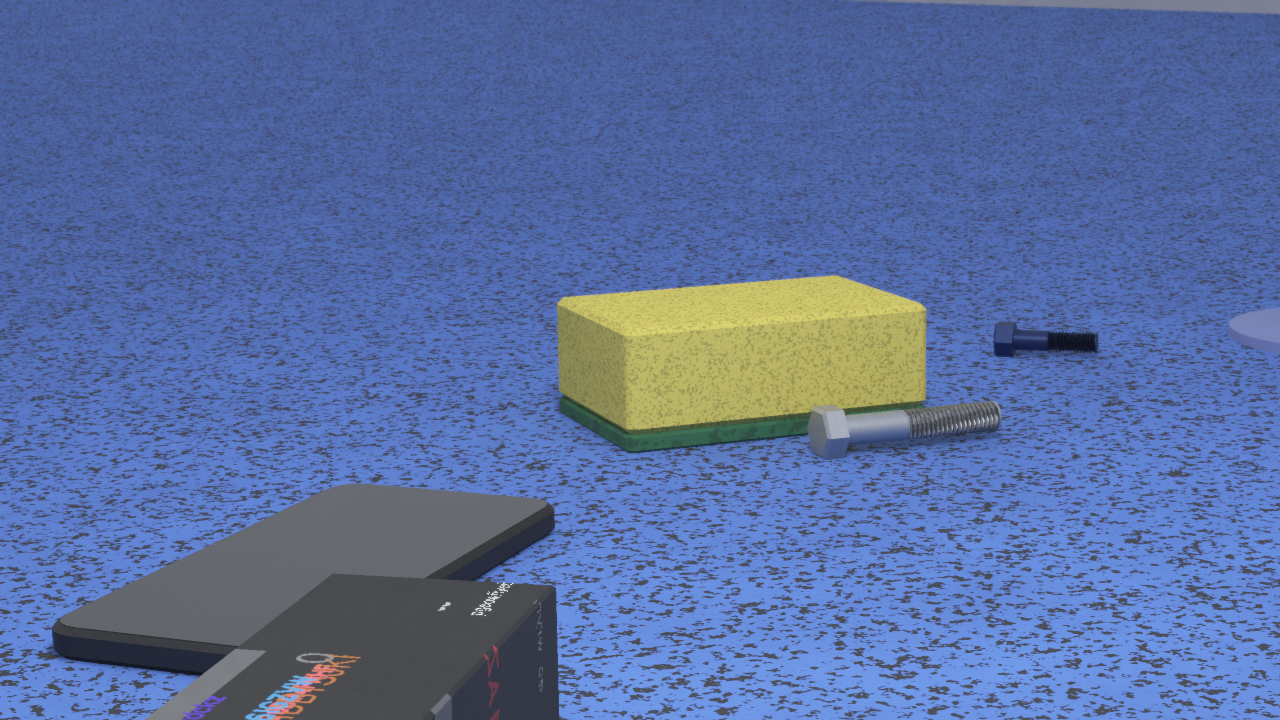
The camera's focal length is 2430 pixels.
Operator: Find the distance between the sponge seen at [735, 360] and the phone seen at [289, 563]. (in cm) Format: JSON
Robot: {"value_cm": 20}
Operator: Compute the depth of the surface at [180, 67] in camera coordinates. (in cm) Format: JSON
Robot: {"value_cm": 250}
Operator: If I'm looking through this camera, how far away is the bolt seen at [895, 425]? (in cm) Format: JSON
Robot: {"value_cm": 77}
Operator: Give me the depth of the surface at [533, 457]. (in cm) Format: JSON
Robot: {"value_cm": 78}
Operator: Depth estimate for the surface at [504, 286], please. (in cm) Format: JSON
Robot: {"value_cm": 111}
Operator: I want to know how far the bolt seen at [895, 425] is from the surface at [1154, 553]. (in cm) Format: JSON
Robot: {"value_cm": 13}
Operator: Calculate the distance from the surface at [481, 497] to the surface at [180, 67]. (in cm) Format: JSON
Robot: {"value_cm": 188}
